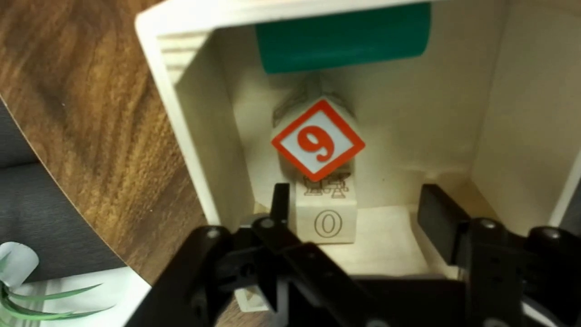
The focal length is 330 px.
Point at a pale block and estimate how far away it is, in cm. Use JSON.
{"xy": [325, 202], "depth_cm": 16.3}
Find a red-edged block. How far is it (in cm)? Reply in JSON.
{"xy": [317, 141], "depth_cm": 14.3}
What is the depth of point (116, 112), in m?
0.17
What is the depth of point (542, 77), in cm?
12.5
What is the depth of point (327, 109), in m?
0.14
